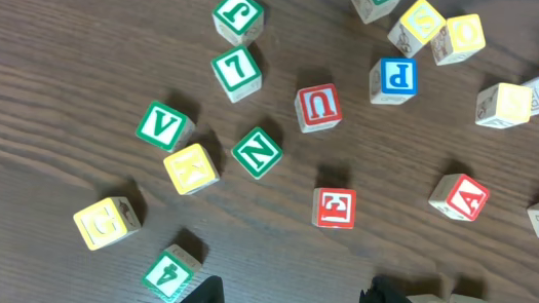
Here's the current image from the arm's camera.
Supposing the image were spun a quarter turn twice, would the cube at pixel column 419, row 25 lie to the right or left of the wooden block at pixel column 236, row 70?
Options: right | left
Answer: left
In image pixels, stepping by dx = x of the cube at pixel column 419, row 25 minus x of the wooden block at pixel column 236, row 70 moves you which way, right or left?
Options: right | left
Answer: right
